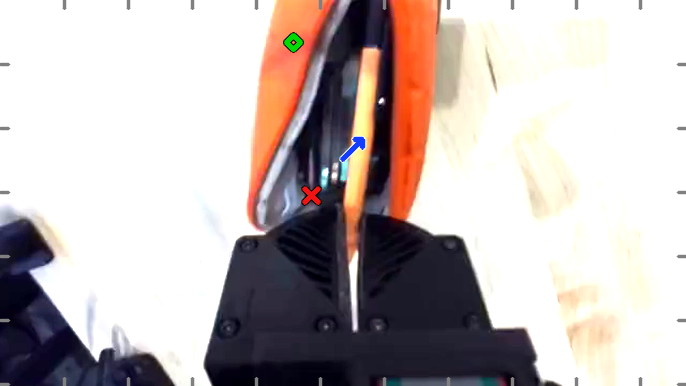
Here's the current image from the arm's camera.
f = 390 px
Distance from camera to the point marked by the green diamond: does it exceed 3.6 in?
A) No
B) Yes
B
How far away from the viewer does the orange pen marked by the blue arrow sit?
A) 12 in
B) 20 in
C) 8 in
C
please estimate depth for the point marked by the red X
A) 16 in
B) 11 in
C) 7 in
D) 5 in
B
